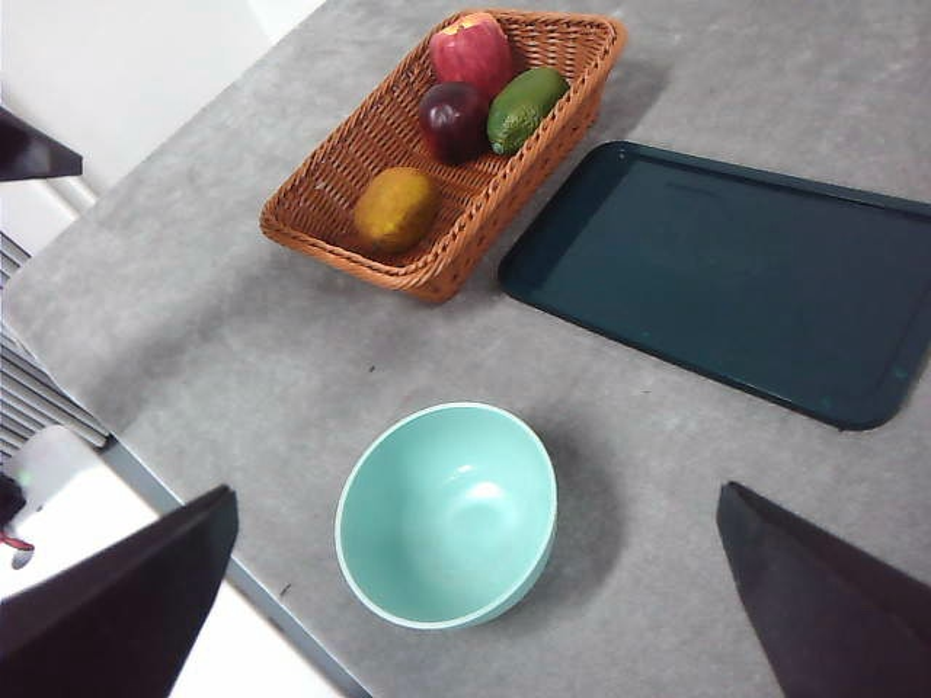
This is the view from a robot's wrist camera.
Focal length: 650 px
Prompt: Jaw opening for the yellowish fruit? (Unit: centimetres) Use a full sentence.
Response: The yellowish fruit is approximately 6 cm in width.

Prompt: Which object, the plate or the green fruit located at (525, 108), has more distance to the camera? Use a full sentence.
Response: Of the pair the plate and the green fruit located at (525, 108), the one farther out is the green fruit.

Prompt: What distance separates the brown wicker basket from the camera? (Unit: centimetres) Use a full sentence.
Response: The brown wicker basket sits 48 cm from the camera.

